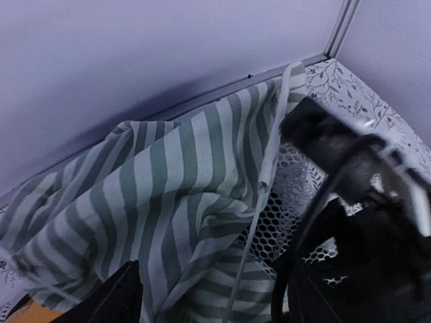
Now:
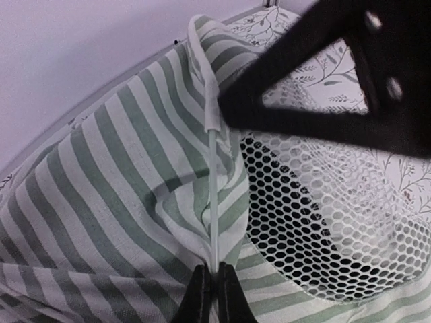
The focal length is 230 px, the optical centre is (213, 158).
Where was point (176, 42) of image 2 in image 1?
[250, 76]
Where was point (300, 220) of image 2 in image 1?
hidden
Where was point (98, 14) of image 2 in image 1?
[201, 44]
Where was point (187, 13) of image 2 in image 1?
[264, 55]
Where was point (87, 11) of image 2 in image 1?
[194, 40]
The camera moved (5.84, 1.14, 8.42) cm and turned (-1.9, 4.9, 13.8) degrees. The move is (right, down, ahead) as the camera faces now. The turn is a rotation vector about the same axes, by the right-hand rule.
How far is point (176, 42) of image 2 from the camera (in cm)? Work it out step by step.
Match in image 1: (250, 76)
Lens distortion: too large to triangulate
Depth ≈ 36.8 cm
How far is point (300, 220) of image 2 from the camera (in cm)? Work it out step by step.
Match in image 1: hidden, so can't triangulate
Depth ≈ 16.6 cm
